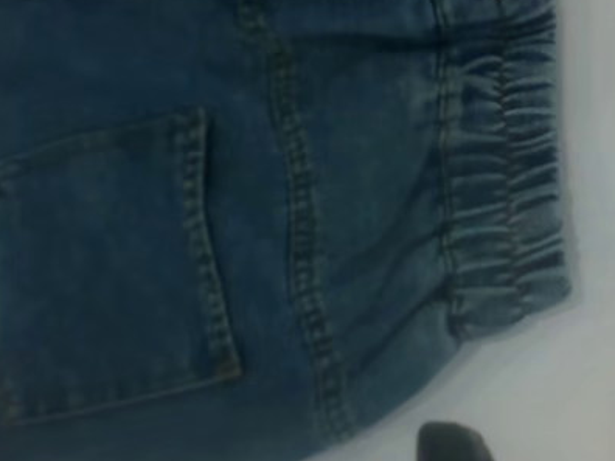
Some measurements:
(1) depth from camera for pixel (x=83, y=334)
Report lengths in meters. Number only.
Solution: 0.38
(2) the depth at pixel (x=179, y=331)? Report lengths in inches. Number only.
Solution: 14
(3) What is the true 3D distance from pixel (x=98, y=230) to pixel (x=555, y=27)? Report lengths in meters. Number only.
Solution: 0.19
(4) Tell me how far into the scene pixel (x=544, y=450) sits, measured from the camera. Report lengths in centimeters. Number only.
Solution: 32
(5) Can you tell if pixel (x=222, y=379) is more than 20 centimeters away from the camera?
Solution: Yes.
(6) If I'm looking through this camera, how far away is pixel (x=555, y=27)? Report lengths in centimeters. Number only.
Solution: 34
